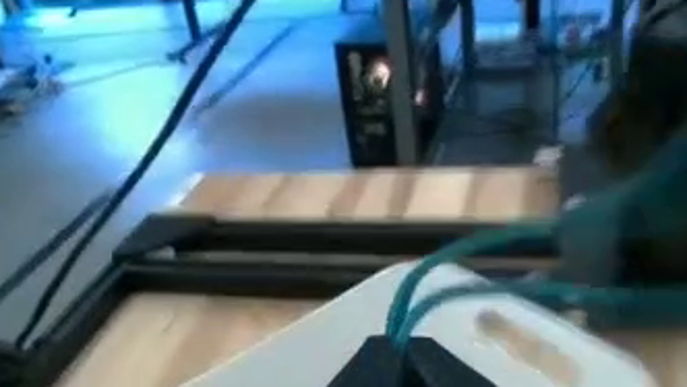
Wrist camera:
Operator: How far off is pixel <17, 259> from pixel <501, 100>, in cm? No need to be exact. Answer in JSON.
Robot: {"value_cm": 188}
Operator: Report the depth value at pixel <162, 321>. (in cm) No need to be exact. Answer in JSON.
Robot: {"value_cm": 44}
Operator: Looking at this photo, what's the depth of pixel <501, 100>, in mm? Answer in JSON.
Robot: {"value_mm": 2704}
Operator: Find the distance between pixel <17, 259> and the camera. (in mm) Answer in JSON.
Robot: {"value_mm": 2251}
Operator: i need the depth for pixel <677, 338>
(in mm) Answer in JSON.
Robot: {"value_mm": 358}
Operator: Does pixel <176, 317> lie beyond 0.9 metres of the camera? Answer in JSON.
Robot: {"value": false}
